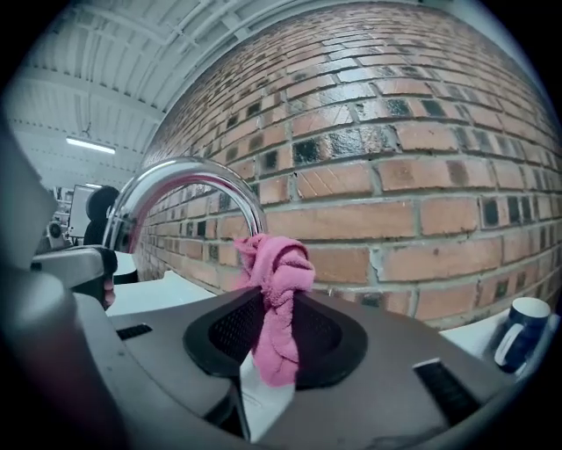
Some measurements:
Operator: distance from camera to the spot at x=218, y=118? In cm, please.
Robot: I'd say 36.4 centimeters.
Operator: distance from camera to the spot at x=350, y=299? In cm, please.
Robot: I'd say 16.1 centimeters.
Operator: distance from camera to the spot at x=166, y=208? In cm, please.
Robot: I'd say 50.8 centimeters.
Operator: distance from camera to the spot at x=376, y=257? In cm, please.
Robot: I'd say 15.1 centimeters.
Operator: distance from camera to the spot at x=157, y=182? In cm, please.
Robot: I'd say 6.9 centimeters.
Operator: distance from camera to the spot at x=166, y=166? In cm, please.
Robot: I'd say 7.3 centimeters.
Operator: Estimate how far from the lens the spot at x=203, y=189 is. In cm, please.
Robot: It's roughly 34.9 centimeters from the lens.
